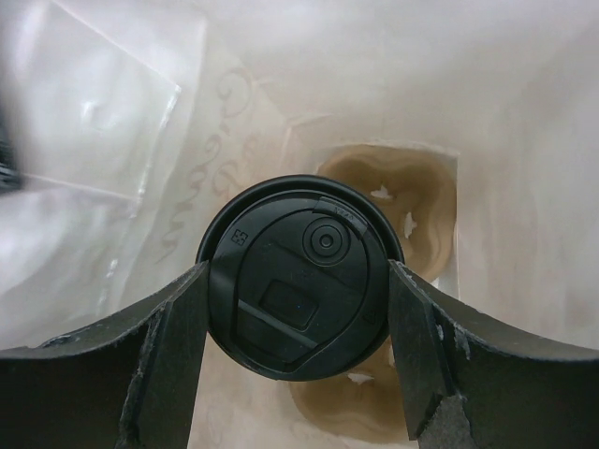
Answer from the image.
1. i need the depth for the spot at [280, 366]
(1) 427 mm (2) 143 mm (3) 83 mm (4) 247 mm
(2) 143 mm
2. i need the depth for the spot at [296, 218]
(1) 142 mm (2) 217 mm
(1) 142 mm
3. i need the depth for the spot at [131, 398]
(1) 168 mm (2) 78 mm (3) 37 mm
(2) 78 mm
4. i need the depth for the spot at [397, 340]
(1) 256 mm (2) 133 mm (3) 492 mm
(2) 133 mm
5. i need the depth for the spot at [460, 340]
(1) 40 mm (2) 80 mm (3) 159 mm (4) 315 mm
(2) 80 mm
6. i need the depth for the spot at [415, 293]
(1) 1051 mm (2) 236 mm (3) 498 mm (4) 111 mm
(4) 111 mm
